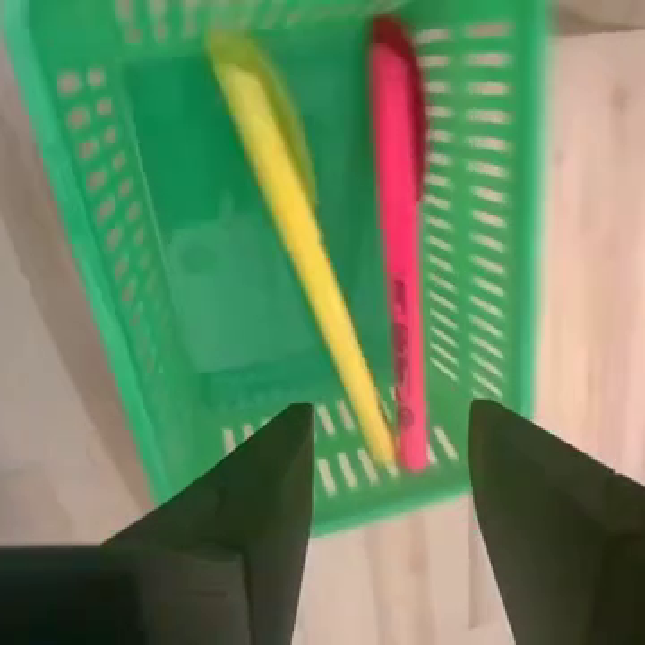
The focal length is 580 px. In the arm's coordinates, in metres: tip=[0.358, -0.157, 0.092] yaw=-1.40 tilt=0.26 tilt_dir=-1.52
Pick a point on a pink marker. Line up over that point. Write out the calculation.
Pink marker: pixel (396, 214)
Spot straight below the gripper: (310, 297)
Error right in the picture: about 0.026 m
Error up in the picture: about 0.024 m
Picture right, in the arm's axes = (cos(yaw), sin(yaw)) = (cos(-1.40), sin(-1.40)) = (0.170, -0.985)
Picture up, in the arm's axes = (-sin(yaw), cos(yaw)) = (0.985, 0.170)
Move = error right * picture right + error up * picture up = 0.026 * (0.170, -0.985) + 0.024 * (0.985, 0.170) = (0.028, -0.022) m
Goal = tip + move = (0.358, -0.157) + (0.028, -0.022) = (0.386, -0.179) m
Length of the move = sqrt(0.028^2 + (-0.022)^2) = 0.036 m
Lined up before moving (within 0.02 m)? 0.036 >= 0.02, so no
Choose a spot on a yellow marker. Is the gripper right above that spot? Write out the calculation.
Yellow marker: pixel (291, 233)
Spot straight below the gripper: (310, 297)
Error right in the picture: about -0.005 m
Error up in the picture: about 0.018 m
Picture right, in the arm's axes = (cos(yaw), sin(yaw)) = (cos(-1.40), sin(-1.40)) = (0.170, -0.985)
Picture up, in the arm's axes = (-sin(yaw), cos(yaw)) = (0.985, 0.170)
Move = error right * picture right + error up * picture up = -0.005 * (0.170, -0.985) + 0.018 * (0.985, 0.170) = (0.017, 0.008) m
Goal = tip + move = (0.358, -0.157) + (0.017, 0.008) = (0.375, -0.149) m
Length of the move = sqrt(0.017^2 + 0.008^2) = 0.019 m
Lined up (within 0.02 m)? 0.019 < 0.02, so yes
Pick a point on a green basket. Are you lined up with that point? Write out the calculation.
Green basket: pixel (146, 269)
Spot straight below the gripper: (310, 297)
Error right in the picture: about -0.047 m
Error up in the picture: about 0.011 m
Picture right, in the arm's axes = (cos(yaw), sin(yaw)) = (cos(-1.40), sin(-1.40)) = (0.170, -0.985)
Picture up, in the arm's axes = (-sin(yaw), cos(yaw)) = (0.985, 0.170)
Move = error right * picture right + error up * picture up = -0.047 * (0.170, -0.985) + 0.011 * (0.985, 0.170) = (0.003, 0.048) m
Goal = tip + move = (0.358, -0.157) + (0.003, 0.048) = (0.361, -0.109) m
Length of the move = sqrt(0.003^2 + 0.048^2) = 0.048 m
Lined up (within 0.02 m)? 0.048 >= 0.02, so no
